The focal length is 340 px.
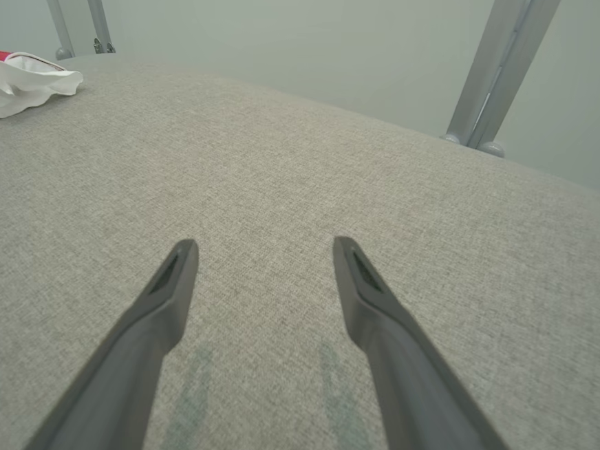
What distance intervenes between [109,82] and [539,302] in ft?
1.36

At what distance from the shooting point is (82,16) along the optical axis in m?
0.87

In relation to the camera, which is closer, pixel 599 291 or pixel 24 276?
pixel 24 276

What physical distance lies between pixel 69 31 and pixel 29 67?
2.452 feet

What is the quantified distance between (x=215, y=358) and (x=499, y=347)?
0.11 m

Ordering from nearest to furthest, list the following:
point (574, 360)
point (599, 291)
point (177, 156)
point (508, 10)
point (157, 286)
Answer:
1. point (157, 286)
2. point (574, 360)
3. point (599, 291)
4. point (177, 156)
5. point (508, 10)

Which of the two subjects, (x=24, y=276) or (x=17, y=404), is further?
(x=24, y=276)

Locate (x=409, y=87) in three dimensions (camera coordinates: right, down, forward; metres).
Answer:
(0.181, -0.231, 0.595)

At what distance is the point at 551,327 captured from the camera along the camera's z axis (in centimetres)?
15.7

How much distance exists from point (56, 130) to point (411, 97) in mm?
539

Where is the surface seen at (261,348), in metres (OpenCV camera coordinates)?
(-0.015, 0.049, 0.135)

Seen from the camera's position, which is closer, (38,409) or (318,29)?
(38,409)

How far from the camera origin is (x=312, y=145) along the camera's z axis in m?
0.26

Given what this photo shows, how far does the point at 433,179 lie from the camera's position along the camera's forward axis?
24.1 centimetres

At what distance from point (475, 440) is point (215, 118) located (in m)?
0.28

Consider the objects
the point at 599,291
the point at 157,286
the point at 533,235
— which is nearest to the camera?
the point at 157,286

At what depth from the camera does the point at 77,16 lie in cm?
86.2

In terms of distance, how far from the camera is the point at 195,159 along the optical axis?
0.23 meters

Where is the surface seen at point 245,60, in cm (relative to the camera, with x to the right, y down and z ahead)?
(-12.0, -36.4, 74.0)

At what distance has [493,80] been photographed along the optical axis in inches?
21.08

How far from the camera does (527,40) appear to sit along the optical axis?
49.1 cm

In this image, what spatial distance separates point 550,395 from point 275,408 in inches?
3.94

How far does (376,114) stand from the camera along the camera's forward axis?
0.65 metres
